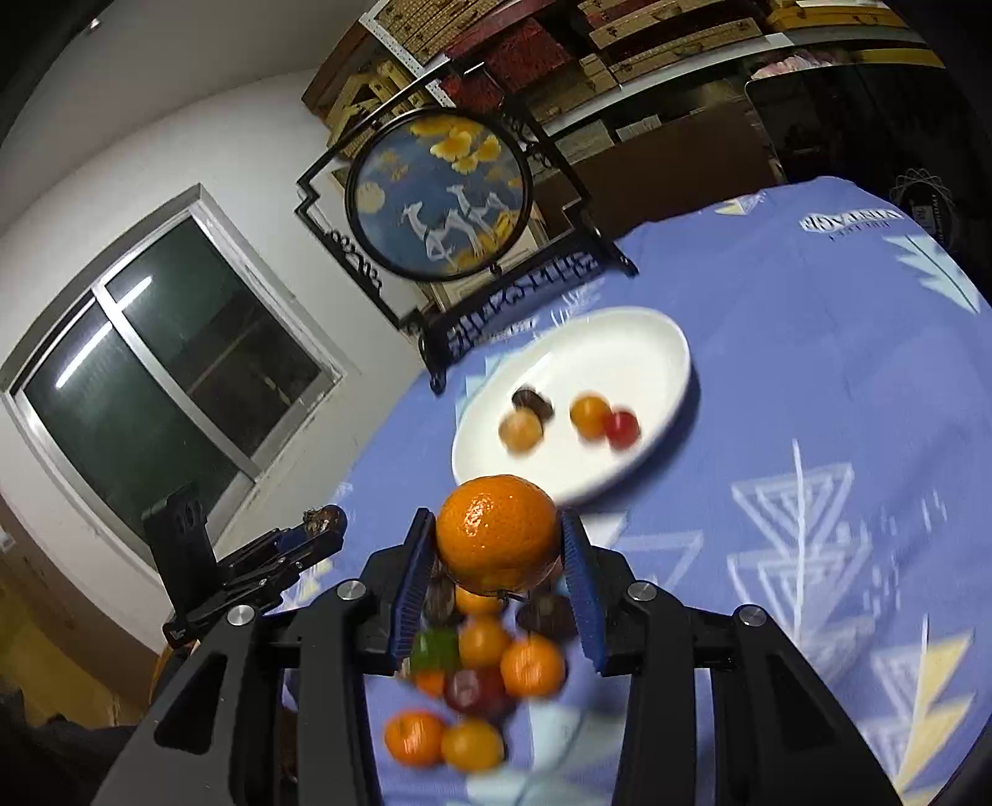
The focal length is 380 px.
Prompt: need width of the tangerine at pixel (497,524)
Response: Maybe 3.7 cm.

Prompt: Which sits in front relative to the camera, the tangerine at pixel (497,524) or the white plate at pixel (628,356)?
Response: The nearer one is the tangerine.

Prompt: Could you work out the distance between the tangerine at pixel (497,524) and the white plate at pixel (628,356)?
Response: Around 31.6 cm, point to point.

